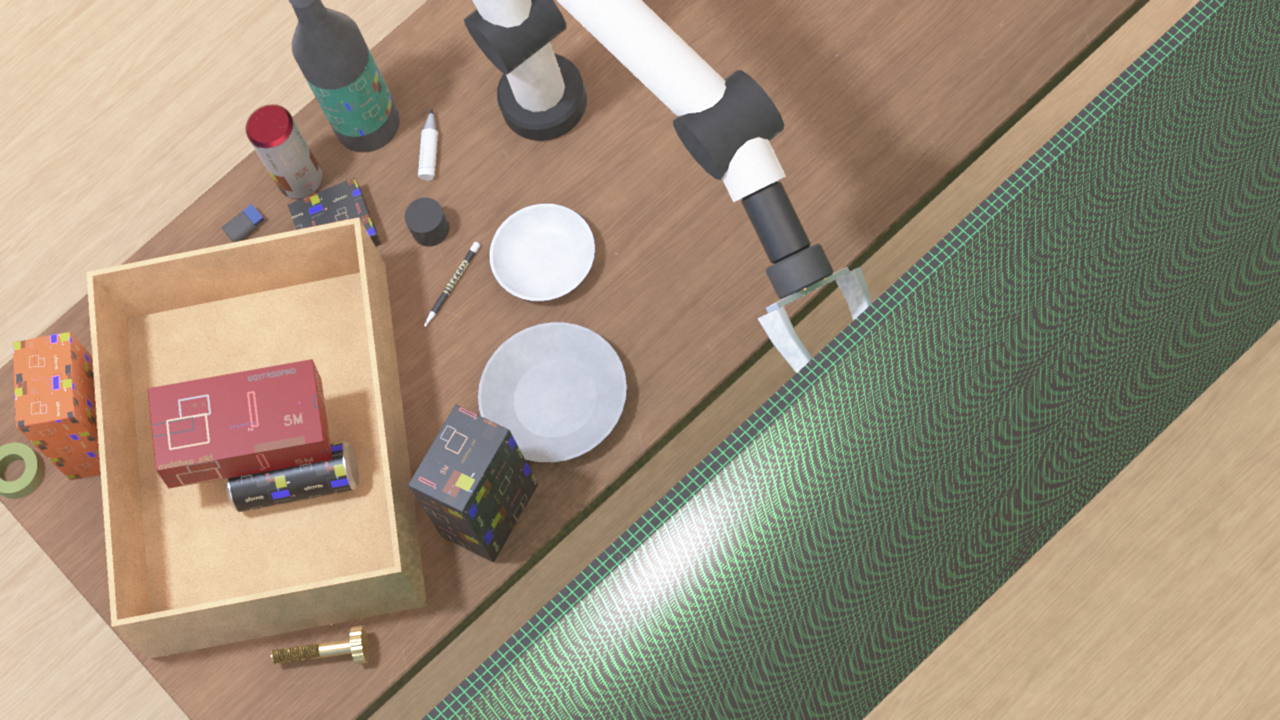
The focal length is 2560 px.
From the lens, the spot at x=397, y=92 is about 9.5 ft away.
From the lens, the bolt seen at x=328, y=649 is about 8.7 ft away.
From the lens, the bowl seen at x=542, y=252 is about 9.2 ft away.
